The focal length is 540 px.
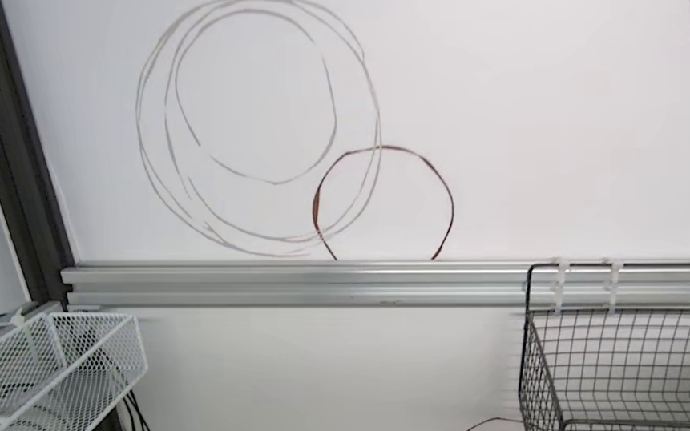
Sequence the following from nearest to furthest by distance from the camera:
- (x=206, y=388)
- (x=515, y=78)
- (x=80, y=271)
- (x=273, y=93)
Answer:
1. (x=515, y=78)
2. (x=273, y=93)
3. (x=80, y=271)
4. (x=206, y=388)

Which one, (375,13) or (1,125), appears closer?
(375,13)

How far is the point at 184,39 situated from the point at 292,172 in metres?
0.120

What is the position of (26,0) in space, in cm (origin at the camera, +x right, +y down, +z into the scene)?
(-23.2, -14.3, 48.4)

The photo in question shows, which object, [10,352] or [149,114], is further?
[149,114]

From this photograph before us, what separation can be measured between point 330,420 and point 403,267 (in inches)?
7.26

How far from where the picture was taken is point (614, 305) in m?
0.431

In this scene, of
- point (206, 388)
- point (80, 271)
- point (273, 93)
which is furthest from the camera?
point (206, 388)

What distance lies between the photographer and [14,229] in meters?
0.499

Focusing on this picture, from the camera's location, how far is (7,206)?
0.494m

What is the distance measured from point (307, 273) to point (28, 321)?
0.223 m

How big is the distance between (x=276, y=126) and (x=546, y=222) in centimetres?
23.8

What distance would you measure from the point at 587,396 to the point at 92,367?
448 mm

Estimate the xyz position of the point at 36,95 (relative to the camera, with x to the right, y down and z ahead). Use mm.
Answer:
(-241, -82, 501)

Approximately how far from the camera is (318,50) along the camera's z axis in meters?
0.456

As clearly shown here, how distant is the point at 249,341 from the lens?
52.9cm

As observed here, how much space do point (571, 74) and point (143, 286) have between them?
1.308 ft

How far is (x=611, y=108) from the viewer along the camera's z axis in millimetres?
421

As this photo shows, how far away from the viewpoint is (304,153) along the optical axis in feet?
1.568

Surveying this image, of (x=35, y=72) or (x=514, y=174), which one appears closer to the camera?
(x=514, y=174)

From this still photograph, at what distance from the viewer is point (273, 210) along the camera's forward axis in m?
0.494

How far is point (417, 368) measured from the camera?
50.5cm

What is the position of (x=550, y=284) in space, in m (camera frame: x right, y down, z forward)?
(0.177, 0.056, 0.436)
